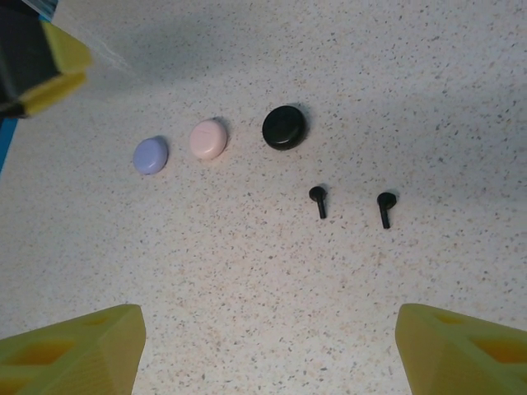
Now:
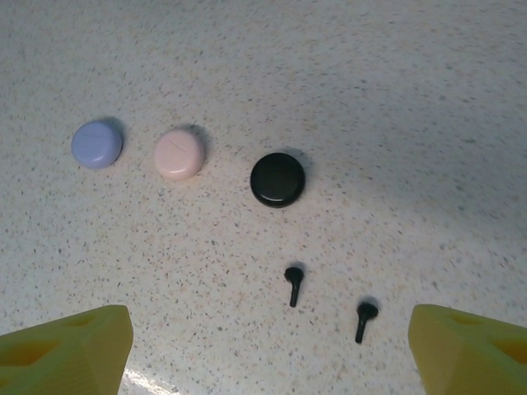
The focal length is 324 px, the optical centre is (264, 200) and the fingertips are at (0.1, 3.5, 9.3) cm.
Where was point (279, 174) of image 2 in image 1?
[282, 119]
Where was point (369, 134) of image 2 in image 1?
[348, 69]
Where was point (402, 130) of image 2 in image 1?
[374, 54]
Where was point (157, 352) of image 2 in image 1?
[227, 291]
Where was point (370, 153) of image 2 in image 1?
[353, 82]
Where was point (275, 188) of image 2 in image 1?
[282, 131]
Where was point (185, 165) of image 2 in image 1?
[213, 143]
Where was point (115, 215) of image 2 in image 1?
[174, 201]
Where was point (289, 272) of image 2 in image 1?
[312, 192]
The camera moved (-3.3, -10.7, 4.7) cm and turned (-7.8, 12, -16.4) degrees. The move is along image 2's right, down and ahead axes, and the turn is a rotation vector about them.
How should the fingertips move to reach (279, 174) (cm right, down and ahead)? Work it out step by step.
Same point in image 1: (282, 119)
Lens distortion: small
With the camera's turn undone = (282, 119) rotated by (7.8, -12, 16.4) degrees = (244, 69)
Shift in y = 69 - 174 = -105 px
Pixels from centre = 69 - 200 = -131 px
Depth = (focal length * move down - pixels from centre * move ahead) / shift = (324 * (-10.7) - (-131) * 4.7) / (-105) = (-3466.8 - (-615.7)) / (-105) = -2851.1 / (-105) = 27.2 cm
Right of the camera = (x - centre x) * depth / focal length = (279 - 264) * 27.2 / 324 = 1.3 cm
Down from the camera = (y - centre y) * depth / focal length = (174 - 200) * 27.2 / 324 = -2.2 cm
Offset = (right, down, depth) - fingertips = (1.3, -2.2, 27.2) - (0.1, 3.5, 9.3) = (1.2, -5.7, 17.9) cm
Would closing now pinch that exact spot? no
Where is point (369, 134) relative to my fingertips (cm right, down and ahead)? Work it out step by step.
Same point in image 1: (348, 69)
Lens distortion: small
With the camera's turn undone = (348, 69) rotated by (7.8, -12, 16.4) degrees = (322, 43)
Shift in y = 43 - 134 = -91 px
Pixels from centre = 43 - 200 = -157 px
Depth = (focal length * move down - pixels from centre * move ahead) / shift = (324 * (-10.7) - (-157) * 4.7) / (-91) = (-3466.8 - (-737.9)) / (-91) = -2728.9 / (-91) = 30.0 cm
Right of the camera = (x - centre x) * depth / focal length = (369 - 264) * 30.0 / 324 = 9.7 cm
Down from the camera = (y - centre y) * depth / focal length = (134 - 200) * 30.0 / 324 = -6.1 cm
Offset = (right, down, depth) - fingertips = (9.7, -6.1, 30.0) - (0.1, 3.5, 9.3) = (9.6, -9.6, 20.7) cm
Would closing now pinch that exact spot? no
